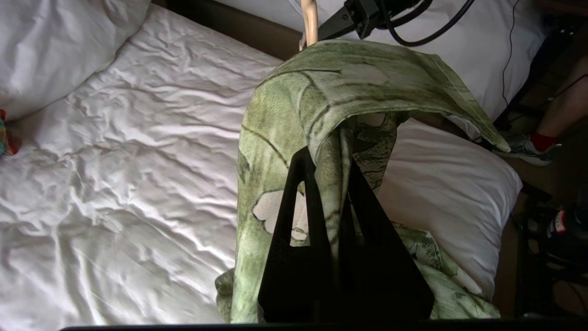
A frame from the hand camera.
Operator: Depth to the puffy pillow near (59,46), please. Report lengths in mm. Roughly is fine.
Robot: 682
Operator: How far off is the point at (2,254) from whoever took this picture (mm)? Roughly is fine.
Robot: 518
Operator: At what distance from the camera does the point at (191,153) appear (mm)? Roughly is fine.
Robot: 642
